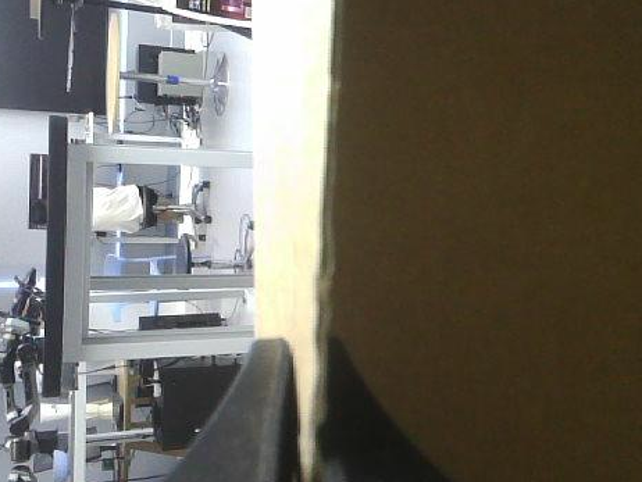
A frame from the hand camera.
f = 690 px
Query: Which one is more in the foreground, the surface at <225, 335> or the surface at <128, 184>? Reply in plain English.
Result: The surface at <225, 335>, by the look of it.
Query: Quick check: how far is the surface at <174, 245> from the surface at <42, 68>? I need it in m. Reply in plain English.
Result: Roughly 1.51 m in a straight line.
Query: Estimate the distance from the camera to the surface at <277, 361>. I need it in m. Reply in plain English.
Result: Approximately 0.11 m.
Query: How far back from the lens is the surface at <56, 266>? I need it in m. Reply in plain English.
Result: Roughly 1.74 m from the viewpoint.
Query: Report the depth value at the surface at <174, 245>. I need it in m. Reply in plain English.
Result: Depth: 4.74 m.
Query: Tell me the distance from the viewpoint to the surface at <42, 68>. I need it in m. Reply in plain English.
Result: I'd say 4.62 m.
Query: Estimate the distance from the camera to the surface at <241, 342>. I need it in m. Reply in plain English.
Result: About 2.20 m from the camera.
